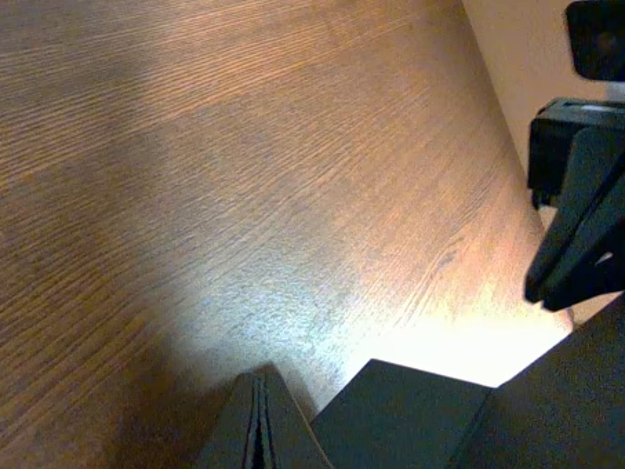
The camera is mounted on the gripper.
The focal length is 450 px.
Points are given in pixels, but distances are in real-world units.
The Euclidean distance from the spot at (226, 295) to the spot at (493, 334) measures 440 millimetres.
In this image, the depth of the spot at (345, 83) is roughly 446 millimetres.
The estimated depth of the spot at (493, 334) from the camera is 606 millimetres.
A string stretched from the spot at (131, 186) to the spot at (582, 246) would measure 218 millimetres.
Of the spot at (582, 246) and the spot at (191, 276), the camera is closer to the spot at (582, 246).
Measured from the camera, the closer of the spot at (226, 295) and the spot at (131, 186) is the spot at (131, 186).
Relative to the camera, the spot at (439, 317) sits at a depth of 501 millimetres.
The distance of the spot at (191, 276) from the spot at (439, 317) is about 321 millimetres.
